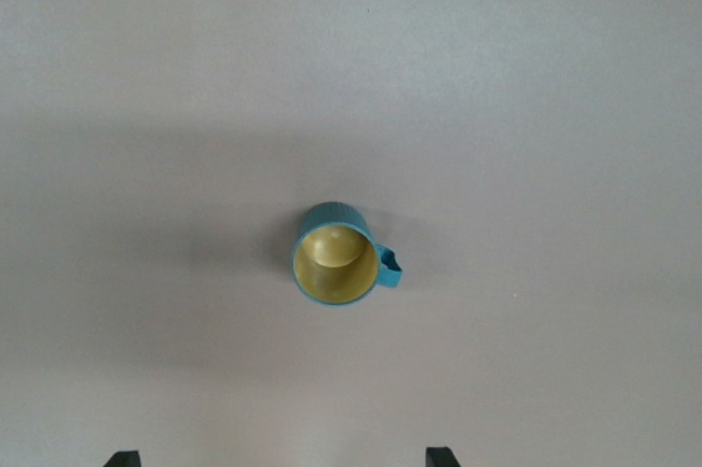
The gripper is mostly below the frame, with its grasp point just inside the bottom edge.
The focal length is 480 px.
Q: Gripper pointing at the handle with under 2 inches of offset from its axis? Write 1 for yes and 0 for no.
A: 0
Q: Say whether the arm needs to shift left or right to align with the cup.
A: Right.
